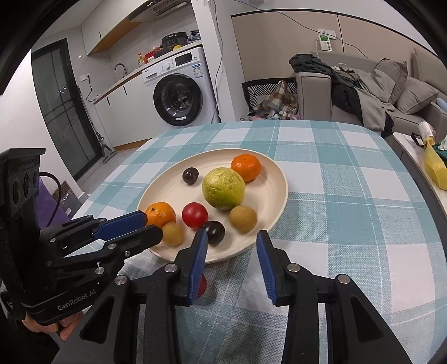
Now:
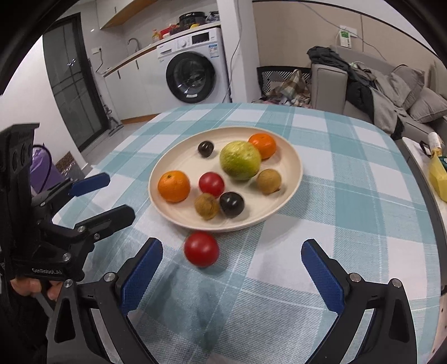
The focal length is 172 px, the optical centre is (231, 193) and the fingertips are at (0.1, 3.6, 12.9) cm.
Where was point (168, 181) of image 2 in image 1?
[153, 214]
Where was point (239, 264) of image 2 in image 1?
[228, 294]
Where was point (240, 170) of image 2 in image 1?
[222, 198]
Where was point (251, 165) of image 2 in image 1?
[233, 192]
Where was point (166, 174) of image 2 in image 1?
[151, 206]
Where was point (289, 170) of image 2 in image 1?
[275, 190]
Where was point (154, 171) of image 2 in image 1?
[140, 203]
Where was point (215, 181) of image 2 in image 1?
[197, 212]
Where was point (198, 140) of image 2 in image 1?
[183, 166]
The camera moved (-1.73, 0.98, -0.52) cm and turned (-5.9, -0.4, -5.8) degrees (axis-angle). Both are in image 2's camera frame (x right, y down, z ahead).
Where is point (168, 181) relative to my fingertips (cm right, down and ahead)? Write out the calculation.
In image 1: (153, 214)
Lens distortion: too large to triangulate
Depth by eye ≈ 18.5 cm
Right of the camera ≈ -7.0 cm
Down from the camera ≈ -1.4 cm
Offset = (right, down, depth) - fingertips = (-7.0, -1.4, 18.5) - (0.1, 3.6, 12.9) = (-7.1, -5.0, 5.6) cm
Would the fingertips close on that exact spot? no
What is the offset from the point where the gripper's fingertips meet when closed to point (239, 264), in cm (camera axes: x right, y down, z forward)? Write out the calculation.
In image 1: (228, 294)
Lens distortion: too large to triangulate
Depth by eye ≈ 14.7 cm
Right of the camera ≈ 0.8 cm
Down from the camera ≈ 6.4 cm
Offset = (right, down, depth) - fingertips = (0.8, 6.4, 14.7) - (0.1, 3.6, 12.9) = (0.7, 2.8, 1.8) cm
Would the fingertips close on that exact spot? no
